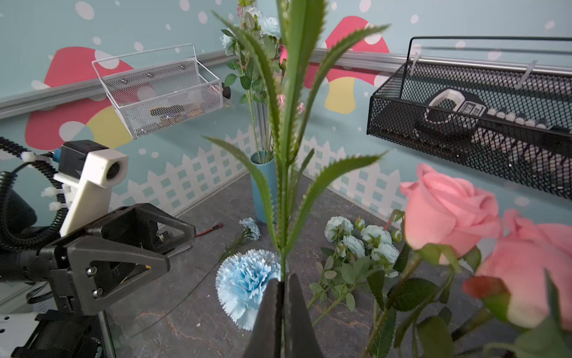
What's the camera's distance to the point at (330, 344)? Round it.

Approx. 45 cm

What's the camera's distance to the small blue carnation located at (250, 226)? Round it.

Approx. 63 cm

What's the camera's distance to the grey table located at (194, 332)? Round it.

Approx. 47 cm

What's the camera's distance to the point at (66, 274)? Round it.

Approx. 18 cm

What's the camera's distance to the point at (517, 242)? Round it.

Approx. 12 cm

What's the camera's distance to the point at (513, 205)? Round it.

Approx. 48 cm

